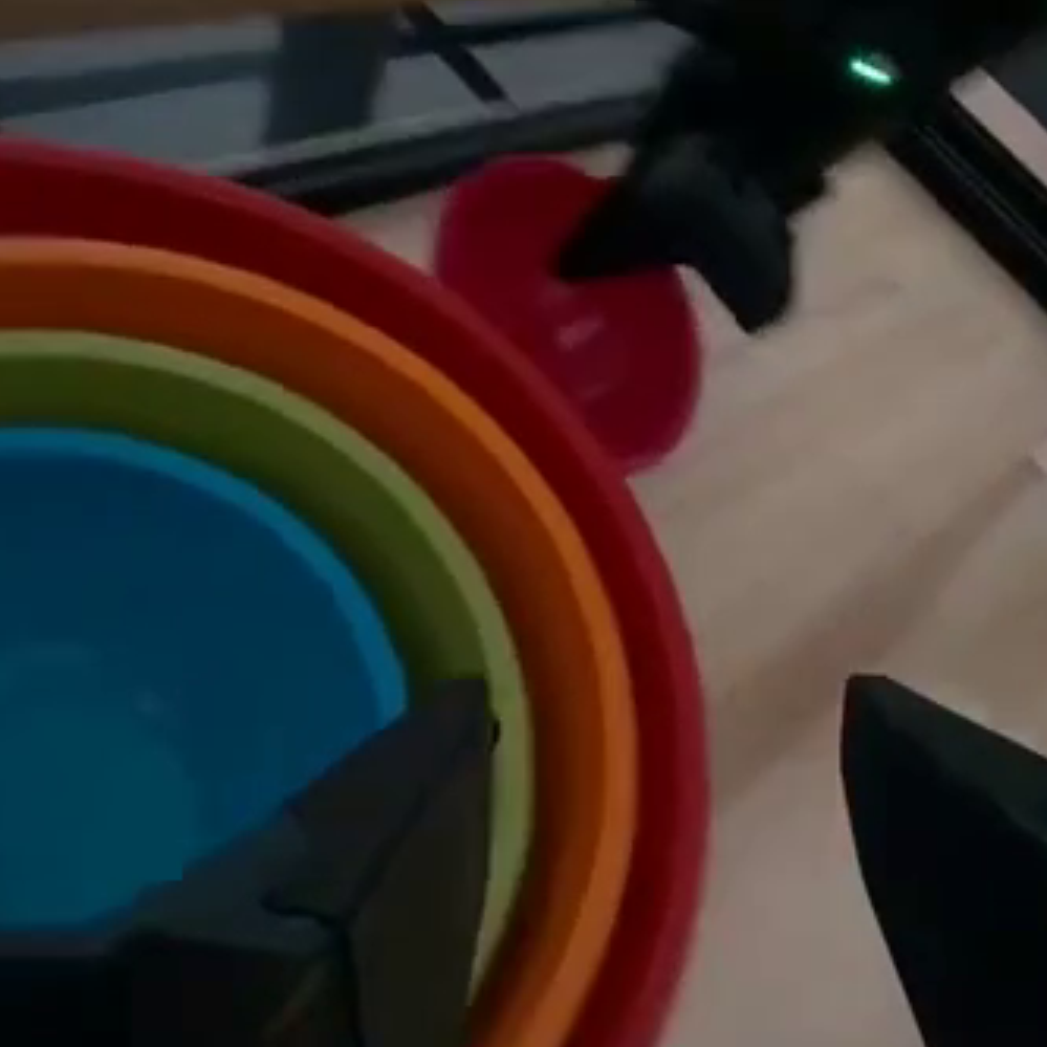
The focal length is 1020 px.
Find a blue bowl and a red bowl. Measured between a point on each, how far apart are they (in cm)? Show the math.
Blue bowl: at (1, 661), depth ≈ 23.5 cm
Red bowl: at (602, 331), depth ≈ 39.4 cm
Gap across the image ≈ 17.9 cm
Depth gap = 39.4 − 23.5 = 15.9 cm
Straight-line distance = √(gap across the image² + depth gap²) = √(17.9² + 15.9²) = 23.9 cm
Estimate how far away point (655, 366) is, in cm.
39.0
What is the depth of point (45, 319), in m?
0.24
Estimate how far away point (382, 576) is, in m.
0.26
